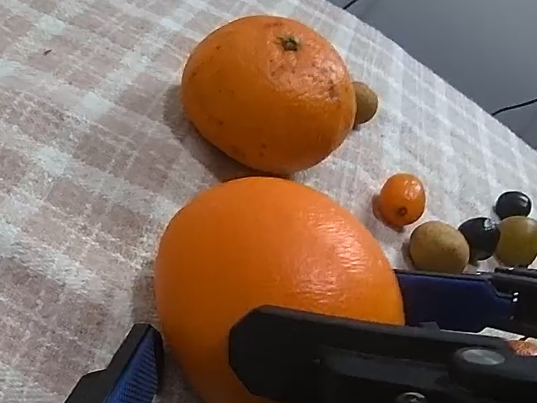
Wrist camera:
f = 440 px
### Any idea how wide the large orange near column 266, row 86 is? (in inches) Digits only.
2.7

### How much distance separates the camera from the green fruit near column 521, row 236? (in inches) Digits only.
9.2

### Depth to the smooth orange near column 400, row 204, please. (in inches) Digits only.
7.9

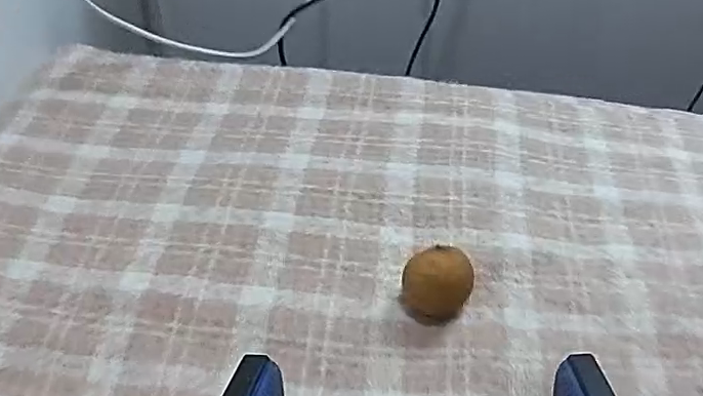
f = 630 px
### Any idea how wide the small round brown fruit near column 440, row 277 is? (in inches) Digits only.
1.0

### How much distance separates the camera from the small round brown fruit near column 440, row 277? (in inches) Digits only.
8.5

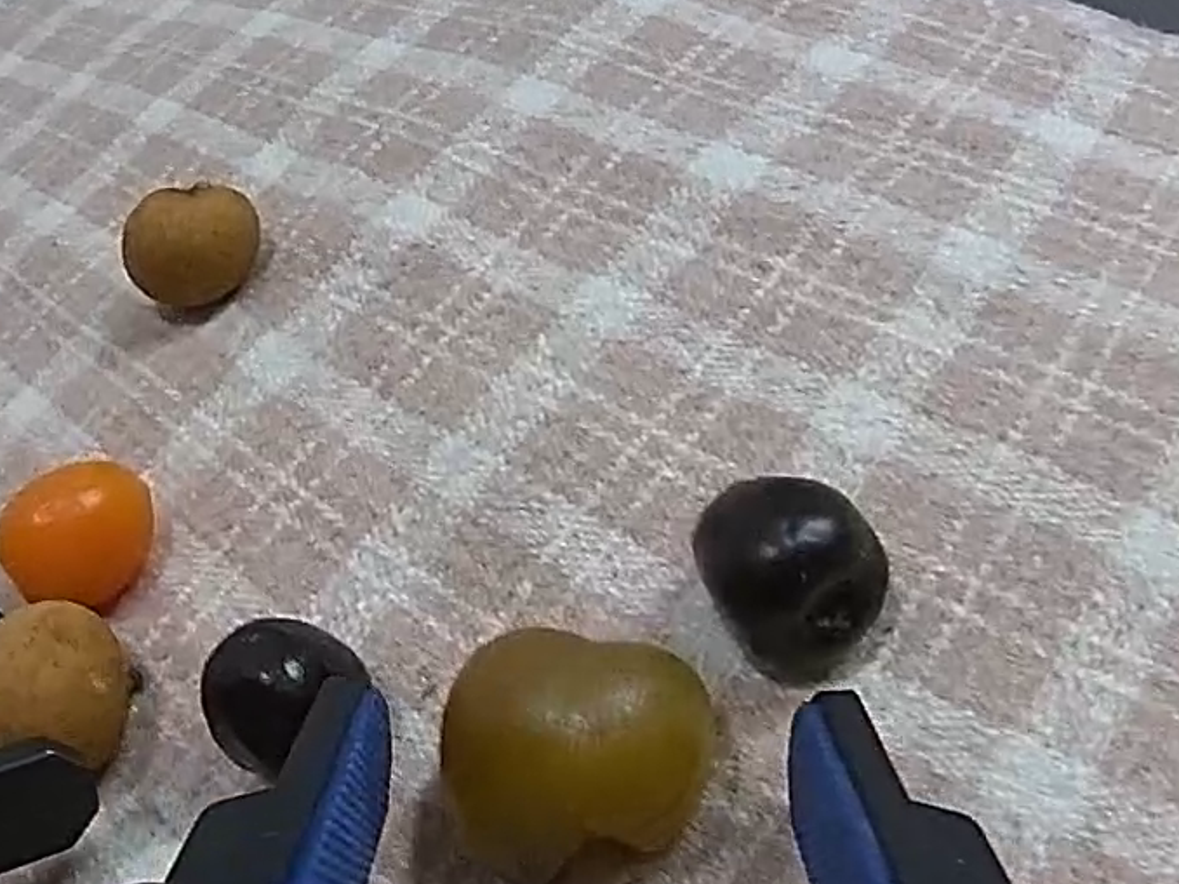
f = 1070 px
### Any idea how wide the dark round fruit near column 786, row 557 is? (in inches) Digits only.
0.8

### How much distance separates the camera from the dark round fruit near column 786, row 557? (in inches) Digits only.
5.0

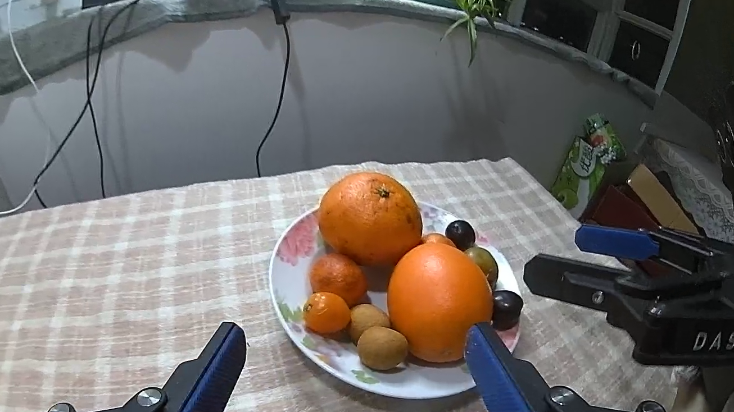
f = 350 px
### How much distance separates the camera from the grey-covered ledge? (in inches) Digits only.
12.3

